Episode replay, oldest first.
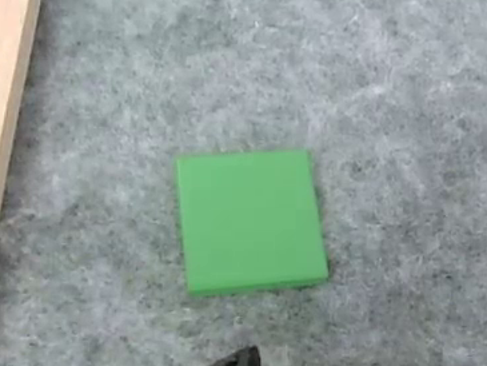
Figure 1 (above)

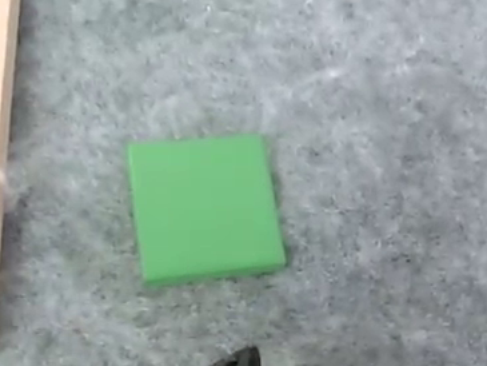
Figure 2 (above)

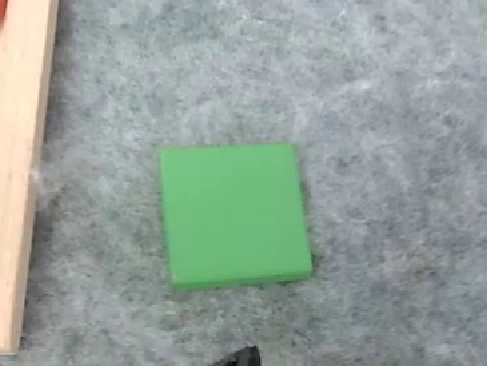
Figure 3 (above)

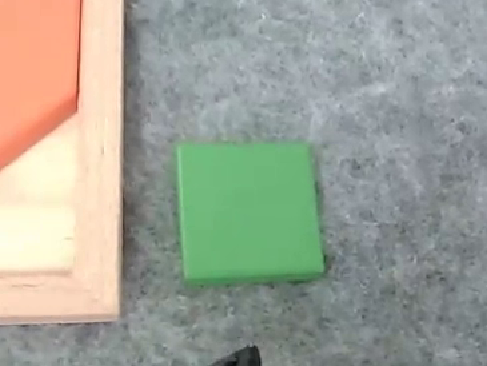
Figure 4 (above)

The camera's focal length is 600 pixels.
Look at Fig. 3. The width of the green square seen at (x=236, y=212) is 3.7 centimeters.
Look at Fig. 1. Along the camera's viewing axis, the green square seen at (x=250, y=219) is 15.6 centimeters out.
